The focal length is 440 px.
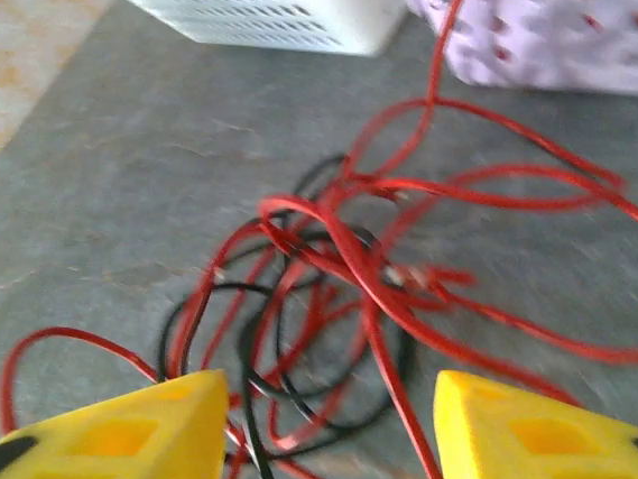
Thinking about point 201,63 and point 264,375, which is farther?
point 201,63

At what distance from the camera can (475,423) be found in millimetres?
70

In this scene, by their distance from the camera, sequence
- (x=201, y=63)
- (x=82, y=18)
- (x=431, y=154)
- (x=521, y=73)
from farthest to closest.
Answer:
(x=82, y=18)
(x=201, y=63)
(x=431, y=154)
(x=521, y=73)

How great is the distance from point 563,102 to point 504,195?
0.154 ft

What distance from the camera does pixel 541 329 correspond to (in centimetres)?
14.1

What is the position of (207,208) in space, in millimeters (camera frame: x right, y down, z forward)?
(-65, -19, 259)

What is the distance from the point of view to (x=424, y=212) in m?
0.183

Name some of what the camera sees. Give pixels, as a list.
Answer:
- cables [326, 288]

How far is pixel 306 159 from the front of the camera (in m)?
0.234

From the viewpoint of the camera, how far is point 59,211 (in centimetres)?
35.4

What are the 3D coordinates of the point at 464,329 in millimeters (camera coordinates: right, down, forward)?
(52, 32, 155)

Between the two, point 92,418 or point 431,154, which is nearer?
point 92,418

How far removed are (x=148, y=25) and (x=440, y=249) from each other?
410 millimetres

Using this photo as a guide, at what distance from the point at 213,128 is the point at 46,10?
1.454 feet

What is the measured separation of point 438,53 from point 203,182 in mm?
157

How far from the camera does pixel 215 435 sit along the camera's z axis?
0.285 feet

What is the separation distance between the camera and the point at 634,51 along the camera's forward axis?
0.136 m

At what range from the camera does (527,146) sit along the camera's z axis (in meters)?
0.172
